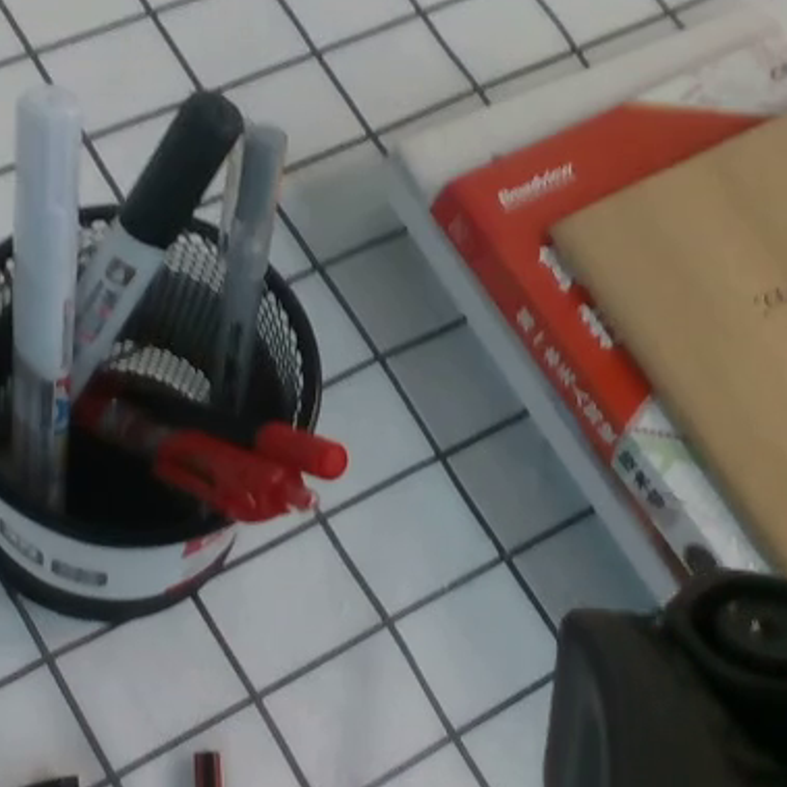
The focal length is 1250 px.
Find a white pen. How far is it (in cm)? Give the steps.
Location: (46, 229)
Edge pixels: (13, 297), (72, 299)
Apparent span = sqrt((72 - 13)**2 + (299 - 297)**2) = 59 px
Actual span ~ 1.3 cm
Distance from the camera = focal length * actual span / apparent span = 1250 * 1.3 / 59 = 27.5 cm
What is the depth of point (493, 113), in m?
0.423
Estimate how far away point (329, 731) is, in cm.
36.9
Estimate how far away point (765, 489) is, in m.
0.358
